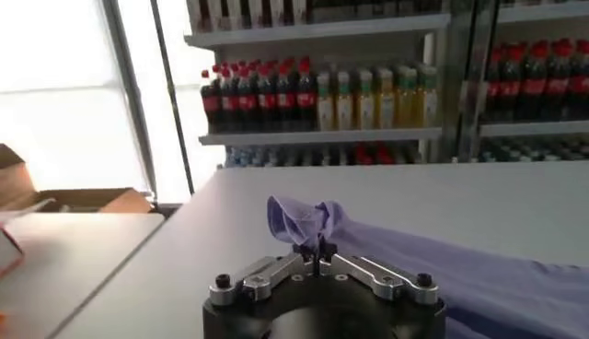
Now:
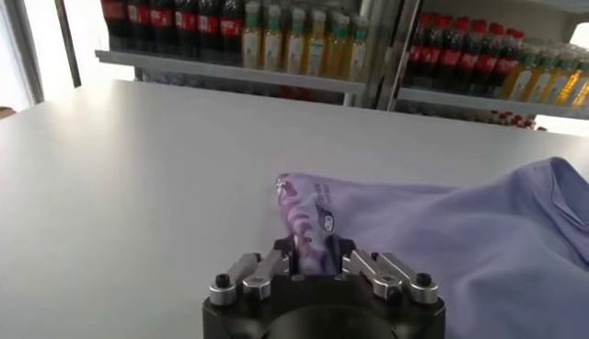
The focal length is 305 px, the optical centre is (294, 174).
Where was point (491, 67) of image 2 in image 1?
[587, 87]
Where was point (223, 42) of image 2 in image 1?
[300, 113]
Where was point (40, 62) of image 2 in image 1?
[152, 148]
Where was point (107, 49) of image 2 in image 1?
[207, 134]
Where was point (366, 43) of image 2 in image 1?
[436, 88]
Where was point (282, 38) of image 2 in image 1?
[352, 99]
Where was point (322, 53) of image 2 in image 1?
[393, 106]
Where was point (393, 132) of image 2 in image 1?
[489, 186]
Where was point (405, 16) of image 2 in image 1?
[475, 59]
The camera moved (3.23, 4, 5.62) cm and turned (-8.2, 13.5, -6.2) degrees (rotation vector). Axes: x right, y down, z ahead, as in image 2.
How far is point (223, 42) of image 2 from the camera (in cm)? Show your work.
In image 1: (300, 113)
Lens distortion: small
Without the rotation = (300, 113) rotated by (8.2, -13.5, 6.2) degrees = (235, 61)
Parallax in y = 61 - 42 = 19 px
Pixels from centre = 61 - 174 = -113 px
Depth = (focal length * move down - pixels from centre * move ahead) / parallax = (305 * 4 - (-113) * 5.62) / 19 = (1220 - (-635.06)) / 19 = 1855.06 / 19 = 97.6 cm
